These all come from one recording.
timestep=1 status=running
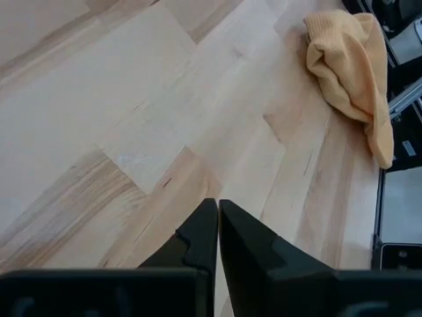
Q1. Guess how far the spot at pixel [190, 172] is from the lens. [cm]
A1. 19.1 cm

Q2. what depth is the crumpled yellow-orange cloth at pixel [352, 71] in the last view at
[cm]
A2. 35.5 cm

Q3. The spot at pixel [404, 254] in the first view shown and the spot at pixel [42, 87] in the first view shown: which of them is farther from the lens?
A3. the spot at pixel [404, 254] in the first view shown

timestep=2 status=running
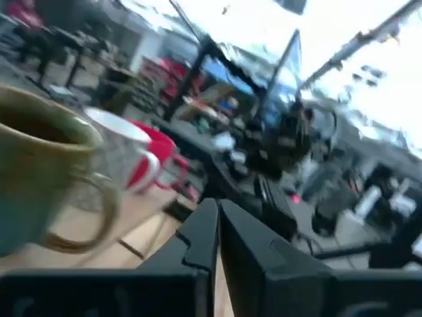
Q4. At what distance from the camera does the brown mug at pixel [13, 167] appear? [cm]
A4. 16.8 cm

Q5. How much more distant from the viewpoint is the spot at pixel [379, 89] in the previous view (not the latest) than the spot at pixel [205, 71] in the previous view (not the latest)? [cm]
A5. 24.1 cm

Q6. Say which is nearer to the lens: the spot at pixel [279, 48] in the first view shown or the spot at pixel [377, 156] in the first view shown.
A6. the spot at pixel [279, 48] in the first view shown

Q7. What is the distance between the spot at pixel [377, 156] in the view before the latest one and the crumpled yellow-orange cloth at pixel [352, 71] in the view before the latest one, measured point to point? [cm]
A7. 12.2 cm

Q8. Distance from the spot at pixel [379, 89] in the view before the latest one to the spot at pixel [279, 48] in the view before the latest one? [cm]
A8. 24.2 cm

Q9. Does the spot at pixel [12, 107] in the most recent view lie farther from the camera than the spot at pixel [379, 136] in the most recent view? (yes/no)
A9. no

